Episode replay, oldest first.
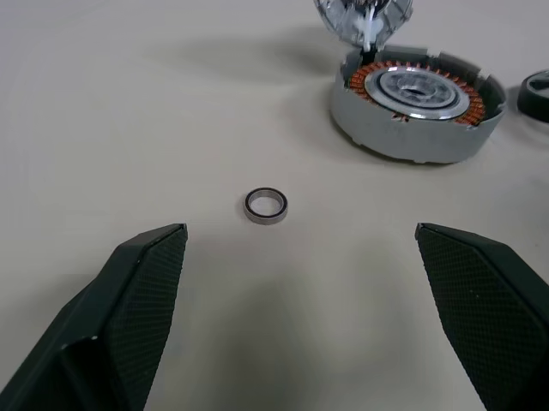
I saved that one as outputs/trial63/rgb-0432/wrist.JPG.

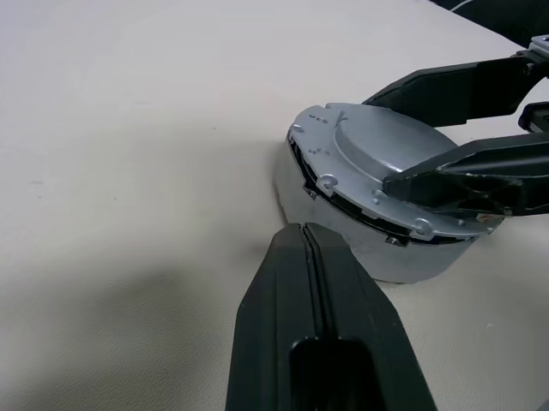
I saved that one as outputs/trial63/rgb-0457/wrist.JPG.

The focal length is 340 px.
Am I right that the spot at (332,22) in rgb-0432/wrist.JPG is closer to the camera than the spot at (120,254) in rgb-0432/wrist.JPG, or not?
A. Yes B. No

B

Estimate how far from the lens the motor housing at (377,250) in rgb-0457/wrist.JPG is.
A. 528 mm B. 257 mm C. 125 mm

C

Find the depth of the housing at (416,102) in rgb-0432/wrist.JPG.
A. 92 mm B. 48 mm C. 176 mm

C

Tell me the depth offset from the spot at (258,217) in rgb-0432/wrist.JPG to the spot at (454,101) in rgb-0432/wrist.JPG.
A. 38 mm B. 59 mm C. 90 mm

A

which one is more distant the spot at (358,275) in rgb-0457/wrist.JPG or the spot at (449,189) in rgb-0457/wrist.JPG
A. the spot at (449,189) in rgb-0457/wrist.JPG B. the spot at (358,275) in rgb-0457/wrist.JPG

A

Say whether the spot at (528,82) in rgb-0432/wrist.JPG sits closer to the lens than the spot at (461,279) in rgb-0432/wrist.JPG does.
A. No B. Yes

A

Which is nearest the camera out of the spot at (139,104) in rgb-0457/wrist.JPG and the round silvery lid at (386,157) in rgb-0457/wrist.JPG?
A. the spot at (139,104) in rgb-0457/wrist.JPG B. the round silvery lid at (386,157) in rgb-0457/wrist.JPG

B

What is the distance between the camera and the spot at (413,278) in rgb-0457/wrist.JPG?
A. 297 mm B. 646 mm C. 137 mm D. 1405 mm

C

